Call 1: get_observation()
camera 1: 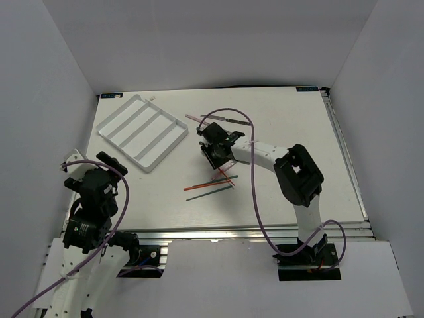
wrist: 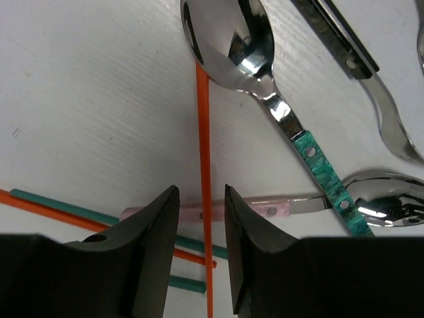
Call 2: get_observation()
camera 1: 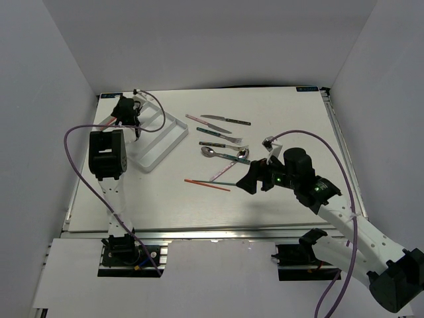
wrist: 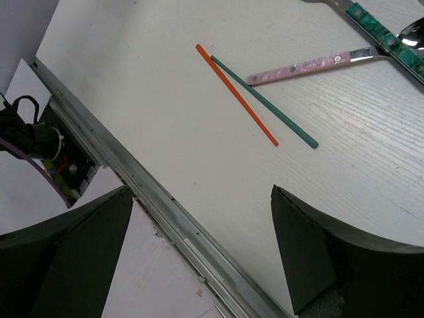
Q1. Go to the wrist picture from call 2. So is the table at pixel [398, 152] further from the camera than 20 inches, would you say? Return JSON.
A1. {"answer": false}

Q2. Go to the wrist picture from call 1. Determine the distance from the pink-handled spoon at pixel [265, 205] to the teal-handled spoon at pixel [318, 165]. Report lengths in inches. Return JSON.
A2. {"answer_in": 1.7}

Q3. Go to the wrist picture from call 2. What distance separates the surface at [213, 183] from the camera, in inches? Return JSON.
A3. {"answer_in": 13.2}

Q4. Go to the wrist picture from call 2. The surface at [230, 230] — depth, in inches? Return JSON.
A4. {"answer_in": 12.5}

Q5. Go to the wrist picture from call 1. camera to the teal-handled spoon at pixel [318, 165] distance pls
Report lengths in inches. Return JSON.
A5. {"answer_in": 6.3}

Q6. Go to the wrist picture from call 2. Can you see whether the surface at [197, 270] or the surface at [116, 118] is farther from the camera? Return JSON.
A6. {"answer": "surface at [116, 118]"}

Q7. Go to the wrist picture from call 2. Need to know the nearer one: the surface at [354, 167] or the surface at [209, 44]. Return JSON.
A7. {"answer": "surface at [354, 167]"}

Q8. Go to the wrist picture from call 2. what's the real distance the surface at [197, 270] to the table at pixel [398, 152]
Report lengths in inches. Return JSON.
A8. {"answer_in": 10.4}

